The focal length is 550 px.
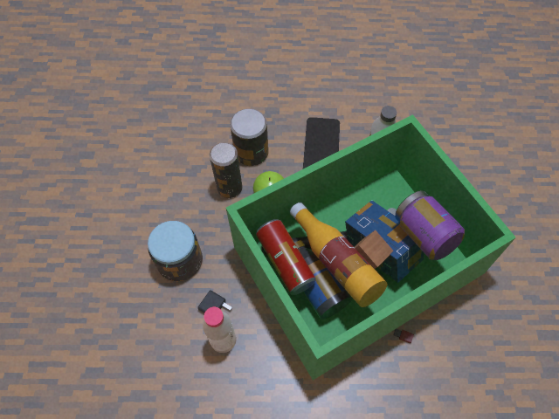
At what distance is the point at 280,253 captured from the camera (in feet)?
3.19

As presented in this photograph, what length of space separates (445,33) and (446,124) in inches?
11.17

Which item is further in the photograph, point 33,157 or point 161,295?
point 33,157

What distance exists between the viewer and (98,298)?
1.06 meters

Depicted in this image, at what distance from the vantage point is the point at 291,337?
97.4cm

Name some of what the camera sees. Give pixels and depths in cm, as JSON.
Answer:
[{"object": "can", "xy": [226, 169], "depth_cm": 105.4}, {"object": "block", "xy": [374, 249], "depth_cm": 96.4}, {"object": "phone", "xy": [320, 140], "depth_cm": 121.3}, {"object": "jar", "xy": [175, 250], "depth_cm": 100.0}]

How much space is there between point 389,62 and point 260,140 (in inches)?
16.89

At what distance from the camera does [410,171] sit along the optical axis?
3.695 feet

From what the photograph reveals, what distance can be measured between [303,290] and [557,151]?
677 mm

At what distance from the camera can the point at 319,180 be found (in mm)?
1028

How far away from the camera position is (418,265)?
1.08 m

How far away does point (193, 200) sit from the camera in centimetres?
115.6

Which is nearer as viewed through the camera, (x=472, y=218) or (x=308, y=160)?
(x=472, y=218)

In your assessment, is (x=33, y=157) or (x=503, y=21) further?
(x=503, y=21)

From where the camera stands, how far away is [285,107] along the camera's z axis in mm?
1265

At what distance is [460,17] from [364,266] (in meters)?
0.83

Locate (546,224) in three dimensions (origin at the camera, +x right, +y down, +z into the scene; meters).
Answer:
(0.556, 0.032, 1.118)

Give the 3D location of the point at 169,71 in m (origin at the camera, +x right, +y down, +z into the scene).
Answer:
(-0.257, -0.326, 1.318)
